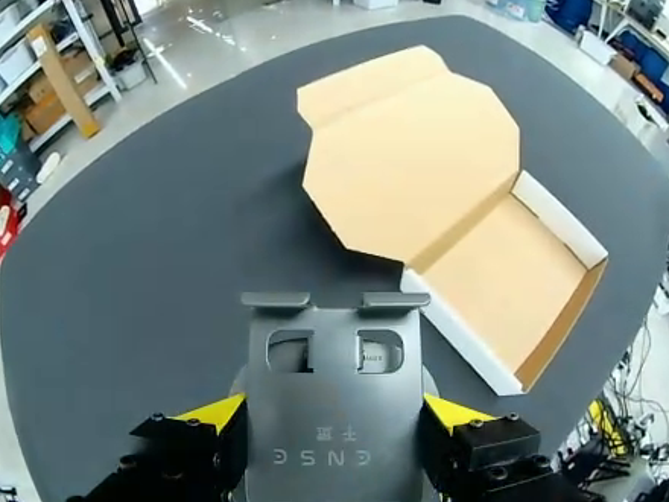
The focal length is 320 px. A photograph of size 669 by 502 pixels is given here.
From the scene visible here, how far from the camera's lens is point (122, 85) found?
1.839 metres

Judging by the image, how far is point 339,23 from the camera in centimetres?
213.0

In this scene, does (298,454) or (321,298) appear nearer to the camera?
(298,454)

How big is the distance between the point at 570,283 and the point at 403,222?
0.213m

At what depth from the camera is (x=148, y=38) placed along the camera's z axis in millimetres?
2419

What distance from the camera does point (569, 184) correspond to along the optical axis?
35.0 centimetres

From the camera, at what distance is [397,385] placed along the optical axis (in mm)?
91

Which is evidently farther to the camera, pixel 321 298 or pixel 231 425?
pixel 321 298

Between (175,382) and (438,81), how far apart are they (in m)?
0.401

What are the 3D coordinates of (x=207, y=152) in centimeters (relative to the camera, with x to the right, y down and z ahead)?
(-16.6, -13.2, 38.8)

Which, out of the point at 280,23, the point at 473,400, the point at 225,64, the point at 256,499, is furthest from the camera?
the point at 280,23

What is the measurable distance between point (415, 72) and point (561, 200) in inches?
9.61

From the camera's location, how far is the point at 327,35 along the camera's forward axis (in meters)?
2.017

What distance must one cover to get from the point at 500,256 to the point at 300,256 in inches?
8.10

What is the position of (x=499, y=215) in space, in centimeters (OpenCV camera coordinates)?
(18.4, -4.3, 32.6)

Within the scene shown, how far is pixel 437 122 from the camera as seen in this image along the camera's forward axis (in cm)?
28.4

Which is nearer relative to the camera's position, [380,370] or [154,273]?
[380,370]

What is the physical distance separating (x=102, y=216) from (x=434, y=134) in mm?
418

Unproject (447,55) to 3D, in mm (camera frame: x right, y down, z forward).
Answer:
(208, -372, 496)

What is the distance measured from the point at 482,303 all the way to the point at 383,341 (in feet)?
0.722

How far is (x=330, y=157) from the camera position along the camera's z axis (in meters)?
0.251

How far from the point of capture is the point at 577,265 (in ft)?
0.965

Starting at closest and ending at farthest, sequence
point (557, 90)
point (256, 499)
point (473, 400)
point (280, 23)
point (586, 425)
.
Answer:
1. point (256, 499)
2. point (473, 400)
3. point (557, 90)
4. point (586, 425)
5. point (280, 23)
